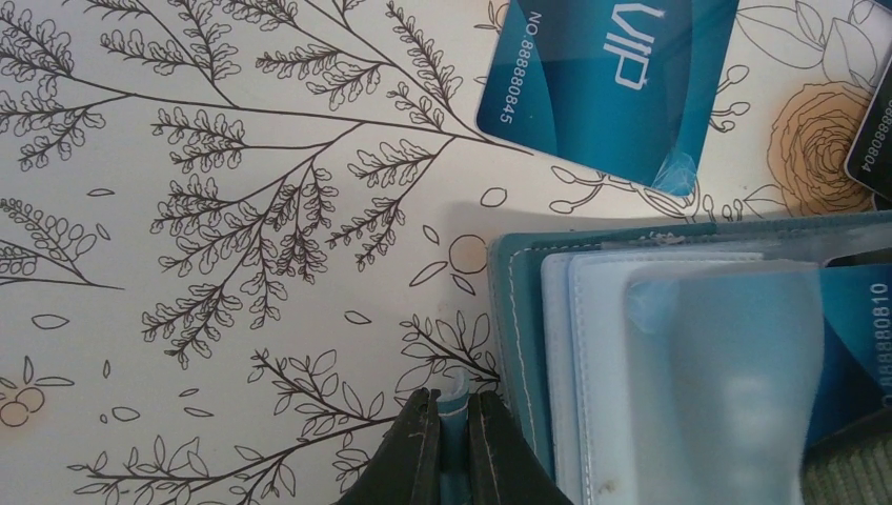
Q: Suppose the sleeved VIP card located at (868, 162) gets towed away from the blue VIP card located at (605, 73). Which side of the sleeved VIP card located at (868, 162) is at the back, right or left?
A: Left.
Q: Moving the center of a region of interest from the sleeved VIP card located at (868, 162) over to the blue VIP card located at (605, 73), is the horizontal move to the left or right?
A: Left.
